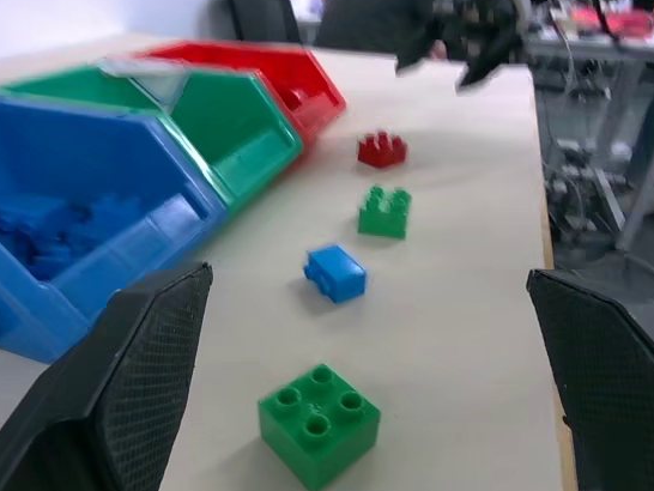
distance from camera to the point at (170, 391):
77 mm
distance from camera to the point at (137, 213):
260 mm
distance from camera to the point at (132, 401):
64 mm
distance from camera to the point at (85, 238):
267 mm
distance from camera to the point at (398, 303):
256 mm
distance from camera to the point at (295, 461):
162 mm
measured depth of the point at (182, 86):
371 mm
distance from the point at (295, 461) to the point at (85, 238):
182 mm
